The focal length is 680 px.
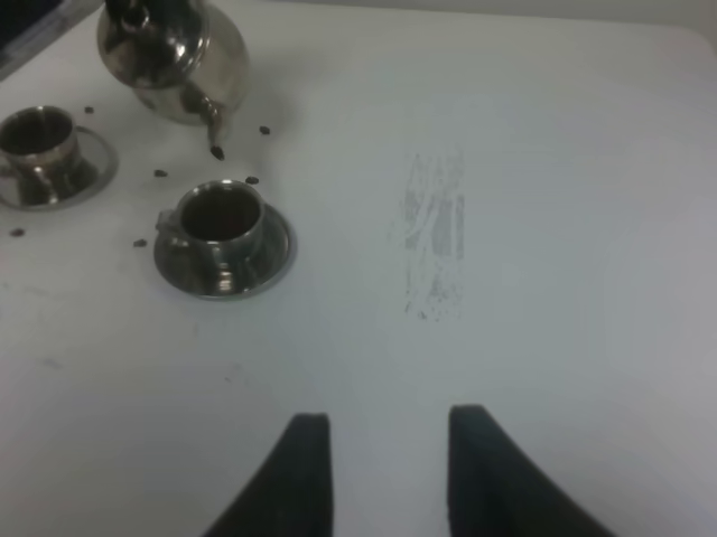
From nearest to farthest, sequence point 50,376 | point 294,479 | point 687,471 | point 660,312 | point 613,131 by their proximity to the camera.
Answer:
point 294,479, point 687,471, point 50,376, point 660,312, point 613,131

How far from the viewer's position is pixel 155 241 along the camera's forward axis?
49.0 centimetres

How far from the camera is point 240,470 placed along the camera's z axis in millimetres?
379

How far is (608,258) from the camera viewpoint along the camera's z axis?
48.6 centimetres

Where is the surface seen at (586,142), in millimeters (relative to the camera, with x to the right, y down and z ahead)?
(186, -106, 569)

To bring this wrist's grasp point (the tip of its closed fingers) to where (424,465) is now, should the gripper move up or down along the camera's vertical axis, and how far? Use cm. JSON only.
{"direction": "down", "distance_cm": 8.0}

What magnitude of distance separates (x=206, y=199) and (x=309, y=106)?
173 mm

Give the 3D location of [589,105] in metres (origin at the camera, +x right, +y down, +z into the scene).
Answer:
(0.200, -0.144, 0.603)

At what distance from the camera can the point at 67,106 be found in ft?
1.936

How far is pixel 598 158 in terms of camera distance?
1.828 ft

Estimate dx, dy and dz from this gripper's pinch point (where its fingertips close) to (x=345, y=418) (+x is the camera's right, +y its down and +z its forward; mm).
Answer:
(-12, 58, 281)

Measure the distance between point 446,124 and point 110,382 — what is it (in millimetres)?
340

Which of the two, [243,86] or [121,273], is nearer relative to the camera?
[243,86]

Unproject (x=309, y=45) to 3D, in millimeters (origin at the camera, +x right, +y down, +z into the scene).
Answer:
(-50, -216, 659)

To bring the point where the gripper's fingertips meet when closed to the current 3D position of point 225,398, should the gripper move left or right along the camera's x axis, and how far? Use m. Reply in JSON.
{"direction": "left", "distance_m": 0.083}

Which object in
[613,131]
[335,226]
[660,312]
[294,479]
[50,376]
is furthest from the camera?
[613,131]

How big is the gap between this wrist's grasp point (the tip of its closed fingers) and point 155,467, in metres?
0.295

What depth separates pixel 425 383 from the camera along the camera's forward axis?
0.418 m

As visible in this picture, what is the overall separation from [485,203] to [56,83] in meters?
0.393

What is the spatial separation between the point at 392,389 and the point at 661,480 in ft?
0.515

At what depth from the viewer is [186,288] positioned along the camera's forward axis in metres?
0.453

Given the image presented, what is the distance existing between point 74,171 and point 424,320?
0.287 m

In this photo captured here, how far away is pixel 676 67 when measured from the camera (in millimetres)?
642

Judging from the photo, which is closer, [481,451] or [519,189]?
[481,451]

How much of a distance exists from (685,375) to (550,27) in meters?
0.401

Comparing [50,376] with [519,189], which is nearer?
[50,376]

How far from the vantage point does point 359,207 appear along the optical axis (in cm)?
51.6
